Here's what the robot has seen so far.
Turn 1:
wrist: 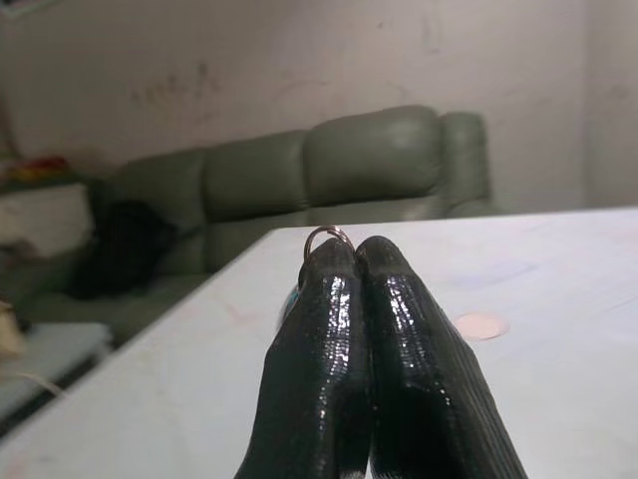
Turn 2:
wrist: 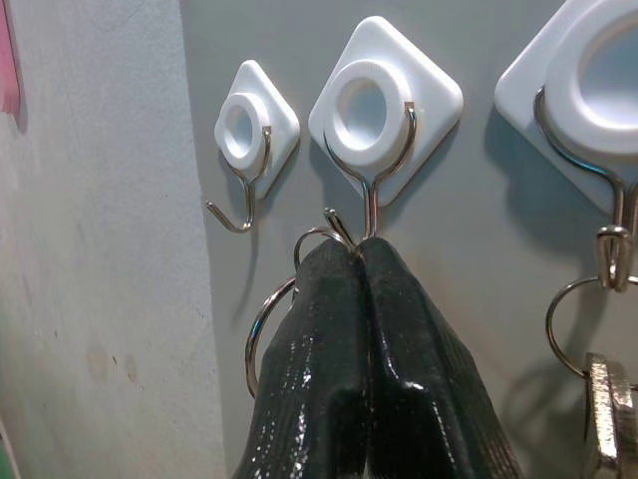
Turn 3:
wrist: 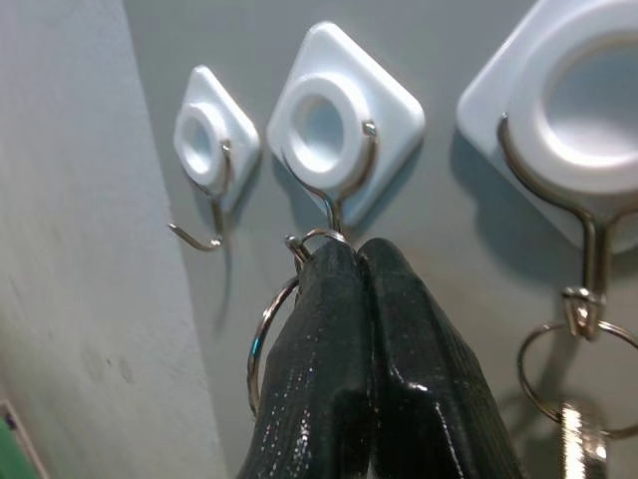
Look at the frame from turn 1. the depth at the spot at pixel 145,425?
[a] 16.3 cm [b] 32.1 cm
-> b
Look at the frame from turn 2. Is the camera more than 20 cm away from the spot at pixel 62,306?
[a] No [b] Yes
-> b
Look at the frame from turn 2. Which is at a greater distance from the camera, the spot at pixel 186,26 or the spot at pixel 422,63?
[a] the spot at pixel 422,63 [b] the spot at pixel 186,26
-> b
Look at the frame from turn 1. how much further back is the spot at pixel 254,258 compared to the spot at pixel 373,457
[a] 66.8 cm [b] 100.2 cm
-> a
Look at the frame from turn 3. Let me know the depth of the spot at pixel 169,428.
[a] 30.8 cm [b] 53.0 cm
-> a
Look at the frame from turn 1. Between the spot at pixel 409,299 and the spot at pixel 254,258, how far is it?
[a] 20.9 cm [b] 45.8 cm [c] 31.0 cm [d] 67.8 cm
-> d
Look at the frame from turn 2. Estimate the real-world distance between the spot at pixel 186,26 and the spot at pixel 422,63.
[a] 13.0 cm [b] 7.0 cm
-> a
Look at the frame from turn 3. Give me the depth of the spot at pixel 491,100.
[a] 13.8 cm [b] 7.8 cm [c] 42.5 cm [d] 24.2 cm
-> b
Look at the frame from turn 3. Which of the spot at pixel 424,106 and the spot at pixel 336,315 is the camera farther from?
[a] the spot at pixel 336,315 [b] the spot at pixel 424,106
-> b
